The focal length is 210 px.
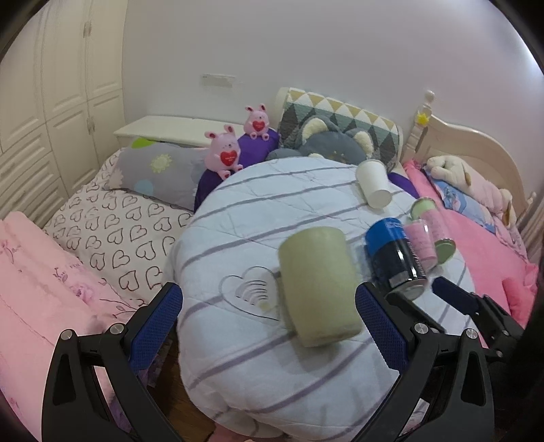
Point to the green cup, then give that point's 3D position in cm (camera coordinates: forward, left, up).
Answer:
(320,286), at (16.9, -4.5, -5.4)

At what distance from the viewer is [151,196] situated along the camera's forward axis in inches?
36.16

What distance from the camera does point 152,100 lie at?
1266 millimetres

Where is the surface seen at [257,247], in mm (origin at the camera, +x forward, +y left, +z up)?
(266, 13, -31)

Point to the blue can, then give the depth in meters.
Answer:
(394, 255), 0.227 meters

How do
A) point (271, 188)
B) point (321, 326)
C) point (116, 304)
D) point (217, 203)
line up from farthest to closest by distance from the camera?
point (116, 304)
point (271, 188)
point (217, 203)
point (321, 326)

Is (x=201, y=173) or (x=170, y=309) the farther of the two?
(x=201, y=173)

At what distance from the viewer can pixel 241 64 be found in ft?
3.287

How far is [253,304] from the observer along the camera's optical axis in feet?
0.684

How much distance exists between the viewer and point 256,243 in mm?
270

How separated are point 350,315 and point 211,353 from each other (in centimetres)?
13.4

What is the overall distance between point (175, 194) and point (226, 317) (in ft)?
2.698

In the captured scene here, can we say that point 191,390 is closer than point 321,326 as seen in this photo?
No

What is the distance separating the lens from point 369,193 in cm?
36.9

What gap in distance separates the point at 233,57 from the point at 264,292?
1.343 m

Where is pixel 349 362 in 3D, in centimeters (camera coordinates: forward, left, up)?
(17.1, -8.5, -14.6)

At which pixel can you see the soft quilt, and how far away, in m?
[238, 210], 0.310 m

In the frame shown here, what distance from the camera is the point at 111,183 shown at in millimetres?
911

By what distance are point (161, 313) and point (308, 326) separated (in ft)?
0.398

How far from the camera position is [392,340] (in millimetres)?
65
